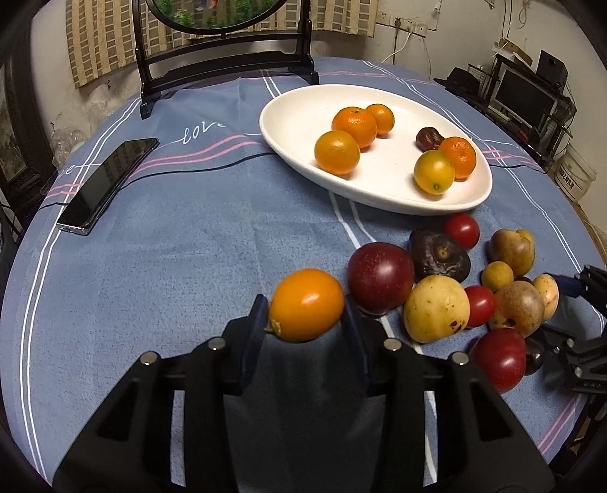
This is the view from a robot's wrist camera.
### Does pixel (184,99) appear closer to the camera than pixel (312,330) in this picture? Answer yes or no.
no

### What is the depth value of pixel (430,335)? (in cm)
10.1 cm

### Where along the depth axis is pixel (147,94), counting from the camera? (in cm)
30.8 cm

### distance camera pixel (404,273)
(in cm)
11.1 cm

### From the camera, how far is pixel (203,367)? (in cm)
6.3 cm

